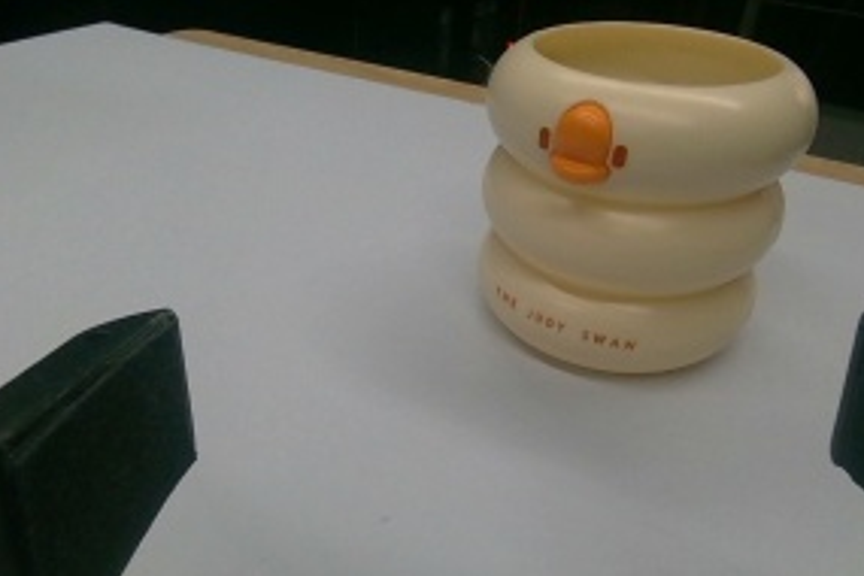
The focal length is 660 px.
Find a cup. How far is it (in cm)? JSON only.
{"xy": [641, 198], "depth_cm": 18.7}
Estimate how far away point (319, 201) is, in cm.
33.8
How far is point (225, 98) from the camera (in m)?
0.463
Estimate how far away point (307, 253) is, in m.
0.295
